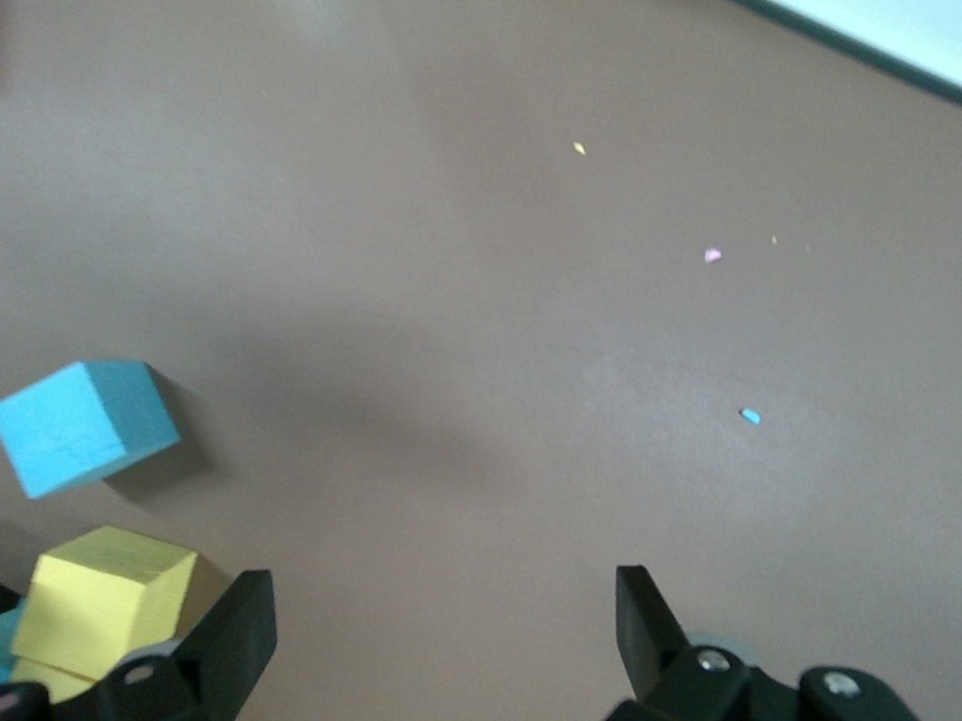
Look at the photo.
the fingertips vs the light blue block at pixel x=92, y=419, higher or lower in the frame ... lower
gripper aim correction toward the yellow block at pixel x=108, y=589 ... 20 centimeters left / 9 centimeters down
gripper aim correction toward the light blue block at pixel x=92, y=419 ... 21 centimeters left / 1 centimeter up
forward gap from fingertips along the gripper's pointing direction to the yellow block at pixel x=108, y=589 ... 16 centimeters
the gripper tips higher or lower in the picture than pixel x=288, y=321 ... lower
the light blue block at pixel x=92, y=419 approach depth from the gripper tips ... 17 centimeters
